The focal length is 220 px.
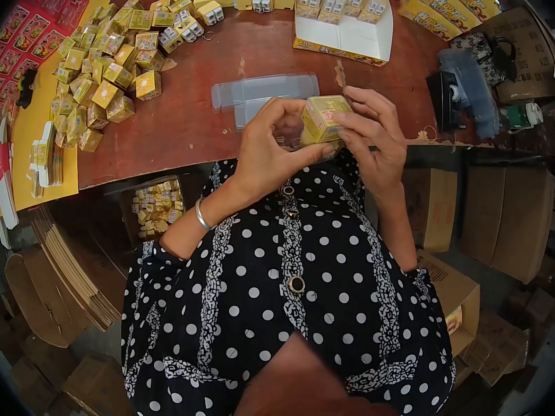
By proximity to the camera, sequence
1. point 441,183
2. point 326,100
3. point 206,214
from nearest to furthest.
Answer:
point 326,100 < point 206,214 < point 441,183

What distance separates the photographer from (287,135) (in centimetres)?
28.8

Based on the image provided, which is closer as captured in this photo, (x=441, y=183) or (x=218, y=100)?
(x=218, y=100)

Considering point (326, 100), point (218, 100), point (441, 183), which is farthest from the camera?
point (441, 183)

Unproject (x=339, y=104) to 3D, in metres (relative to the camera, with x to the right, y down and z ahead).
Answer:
(0.073, -0.123, 0.226)

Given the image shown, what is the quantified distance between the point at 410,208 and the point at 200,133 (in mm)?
981

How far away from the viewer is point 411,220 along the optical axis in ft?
2.96

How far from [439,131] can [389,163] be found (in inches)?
13.70

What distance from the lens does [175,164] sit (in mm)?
375

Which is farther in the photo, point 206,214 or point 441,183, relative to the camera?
point 441,183

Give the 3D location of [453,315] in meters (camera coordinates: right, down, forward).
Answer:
(0.755, 0.477, 0.598)

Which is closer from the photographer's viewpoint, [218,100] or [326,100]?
[326,100]

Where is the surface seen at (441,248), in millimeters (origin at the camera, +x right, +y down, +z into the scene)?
(846, 218, 863)

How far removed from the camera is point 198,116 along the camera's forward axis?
0.36 meters

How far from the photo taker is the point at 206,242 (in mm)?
243

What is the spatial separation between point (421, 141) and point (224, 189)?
1.452 feet

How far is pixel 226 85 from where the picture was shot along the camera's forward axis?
347 mm

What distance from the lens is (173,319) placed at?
180mm

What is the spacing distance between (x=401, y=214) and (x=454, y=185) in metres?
0.88

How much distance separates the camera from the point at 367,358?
14.9 centimetres

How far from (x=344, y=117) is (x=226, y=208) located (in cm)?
18.1

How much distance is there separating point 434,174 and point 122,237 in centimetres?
141.6

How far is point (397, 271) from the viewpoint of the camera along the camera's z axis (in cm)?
22.3
